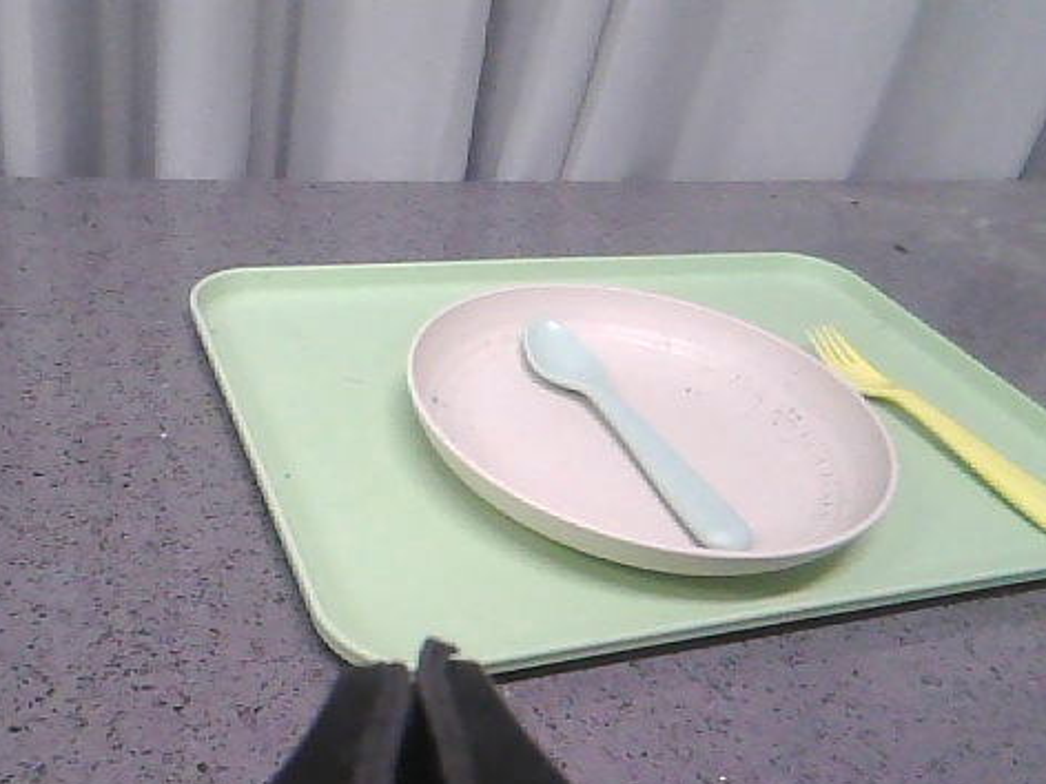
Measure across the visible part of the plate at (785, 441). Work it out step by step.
Actual size ≈ 19.1 cm
Opposite edges: (410, 362), (889, 499)
Size in pixels = √((889 - 410)² + (499 - 362)²) = 498 px
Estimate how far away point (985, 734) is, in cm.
35.6
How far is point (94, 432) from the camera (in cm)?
41.9
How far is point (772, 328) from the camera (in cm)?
57.2
